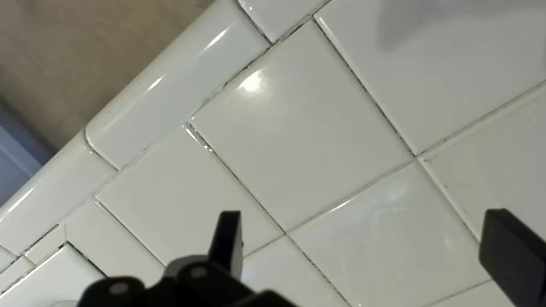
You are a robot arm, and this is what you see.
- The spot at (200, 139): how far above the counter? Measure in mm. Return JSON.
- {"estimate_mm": 0}
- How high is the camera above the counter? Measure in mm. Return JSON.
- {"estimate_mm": 267}
